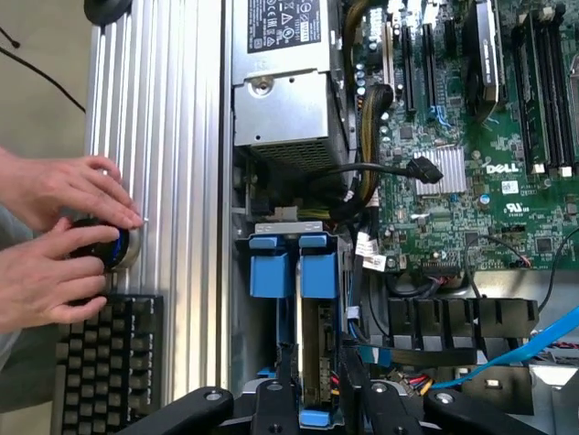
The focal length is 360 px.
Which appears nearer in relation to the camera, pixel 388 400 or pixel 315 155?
pixel 388 400

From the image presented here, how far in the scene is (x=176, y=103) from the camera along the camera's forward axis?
459 mm

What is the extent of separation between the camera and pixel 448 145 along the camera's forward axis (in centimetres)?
34.4

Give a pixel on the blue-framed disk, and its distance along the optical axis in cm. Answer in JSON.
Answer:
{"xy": [313, 363], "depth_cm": 22.2}

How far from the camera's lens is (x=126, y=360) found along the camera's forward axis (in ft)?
1.252

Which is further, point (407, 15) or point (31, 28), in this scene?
point (31, 28)

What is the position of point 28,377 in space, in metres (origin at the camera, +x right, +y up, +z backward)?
(-0.394, -0.242, -0.534)

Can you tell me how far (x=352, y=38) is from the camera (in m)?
0.332

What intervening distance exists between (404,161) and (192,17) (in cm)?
33.7

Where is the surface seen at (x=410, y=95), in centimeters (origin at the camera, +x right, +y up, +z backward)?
(11.9, 12.0, -35.4)

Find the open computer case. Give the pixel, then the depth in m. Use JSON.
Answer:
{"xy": [272, 117], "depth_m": 0.235}

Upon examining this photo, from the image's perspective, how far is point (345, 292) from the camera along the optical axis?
0.835 ft

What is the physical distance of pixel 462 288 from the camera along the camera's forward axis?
0.341m

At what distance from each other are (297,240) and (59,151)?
1.658m

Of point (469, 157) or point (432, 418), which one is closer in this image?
point (432, 418)

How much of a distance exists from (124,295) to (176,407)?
0.356 metres

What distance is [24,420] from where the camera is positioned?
52.50 inches

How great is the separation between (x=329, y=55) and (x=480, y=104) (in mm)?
143

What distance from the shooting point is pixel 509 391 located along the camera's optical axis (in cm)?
23.9
